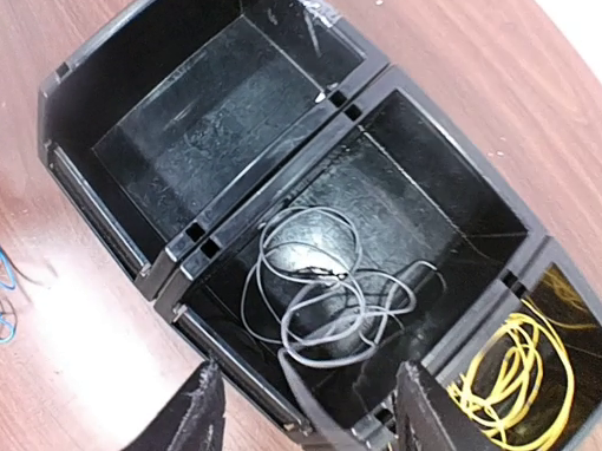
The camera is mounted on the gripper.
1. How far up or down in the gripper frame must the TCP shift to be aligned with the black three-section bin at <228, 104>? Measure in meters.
up: 0.022 metres
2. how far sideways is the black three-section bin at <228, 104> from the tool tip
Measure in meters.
left: 0.052 metres
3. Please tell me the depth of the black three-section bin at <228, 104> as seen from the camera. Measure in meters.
0.262 metres
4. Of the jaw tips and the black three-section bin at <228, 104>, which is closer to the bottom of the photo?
the jaw tips
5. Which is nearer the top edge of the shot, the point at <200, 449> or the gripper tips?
the gripper tips
